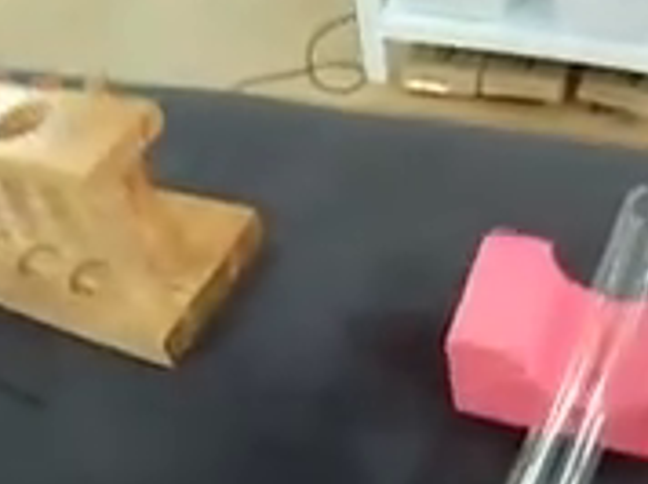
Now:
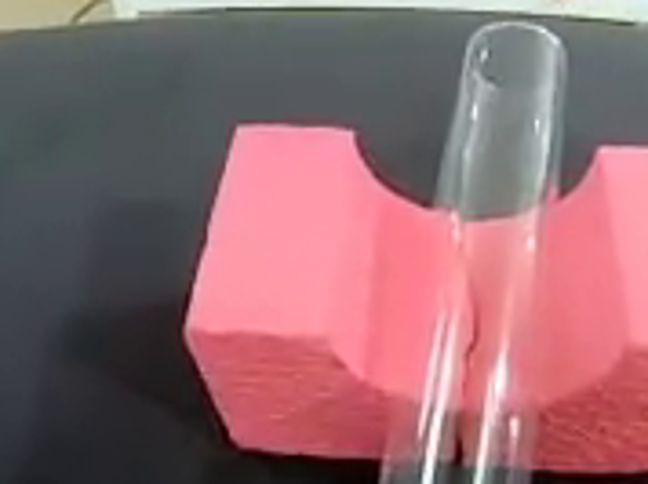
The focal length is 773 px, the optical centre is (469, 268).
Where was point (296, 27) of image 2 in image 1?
[527, 142]
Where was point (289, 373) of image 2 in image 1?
[496, 372]
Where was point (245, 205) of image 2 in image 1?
[486, 276]
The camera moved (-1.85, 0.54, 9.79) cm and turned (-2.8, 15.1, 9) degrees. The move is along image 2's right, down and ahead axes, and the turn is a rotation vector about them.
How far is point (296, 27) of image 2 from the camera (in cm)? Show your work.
Match in image 1: (527, 142)
Lens distortion: too large to triangulate
Estimated depth ≈ 21.4 cm
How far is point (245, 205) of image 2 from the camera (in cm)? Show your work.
Match in image 1: (486, 276)
Lens distortion: too large to triangulate
Estimated depth ≈ 11.3 cm
